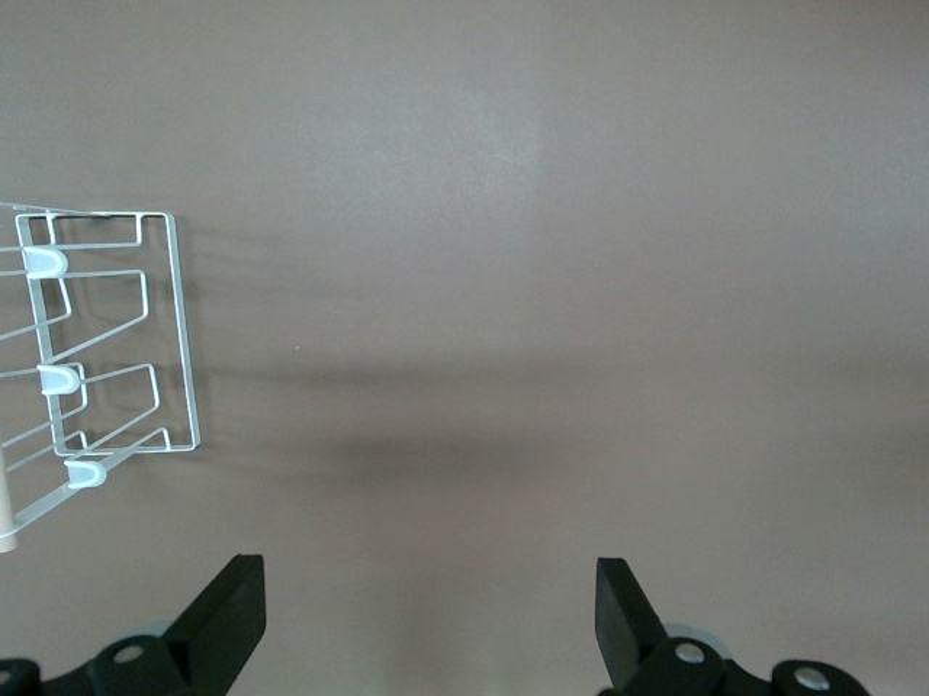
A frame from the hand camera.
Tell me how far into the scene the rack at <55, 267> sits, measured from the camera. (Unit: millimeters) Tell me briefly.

I'd say 380 mm.

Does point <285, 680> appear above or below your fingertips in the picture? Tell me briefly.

In the picture, point <285, 680> is below the fingertips.

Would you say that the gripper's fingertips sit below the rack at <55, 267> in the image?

Yes.

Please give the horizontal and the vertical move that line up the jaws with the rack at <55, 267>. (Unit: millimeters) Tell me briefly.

272 mm left and 102 mm up, then it's aligned.

